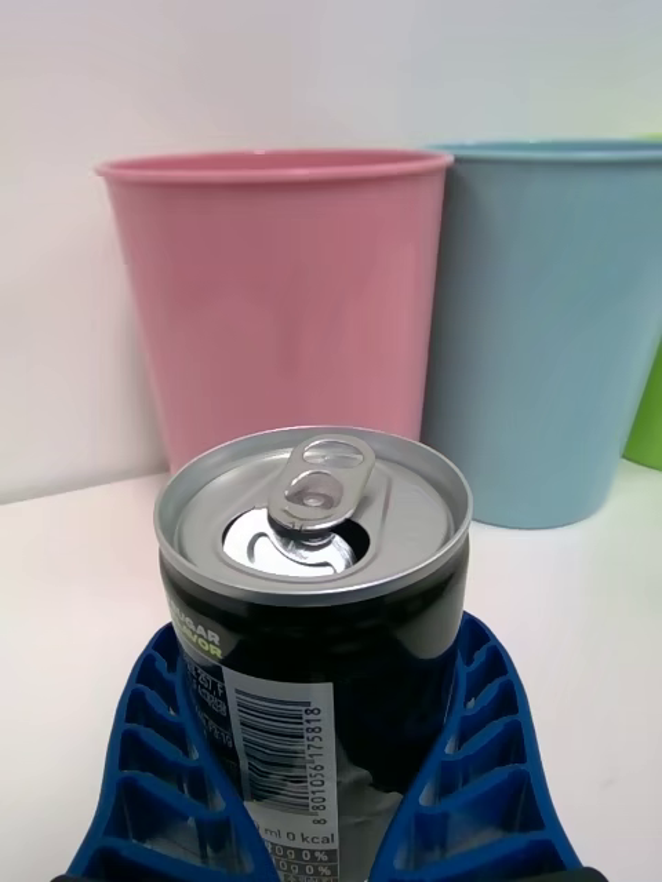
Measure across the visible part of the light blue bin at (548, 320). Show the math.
Actual size ~ 26.1 cm
Opposite edges: (531, 526), (559, 143)
Size in the image = sqrt((559 - 531)**2 + (526 - 143)**2) = 384 px
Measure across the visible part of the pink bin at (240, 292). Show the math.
Actual size ~ 14.0 cm
Opposite edges: (139, 316), (433, 277)
Size in the image = sqrt((433 - 139)**2 + (316 - 277)**2) = 297 px
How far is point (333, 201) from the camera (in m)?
0.200
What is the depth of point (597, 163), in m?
0.243
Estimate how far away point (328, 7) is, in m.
0.316
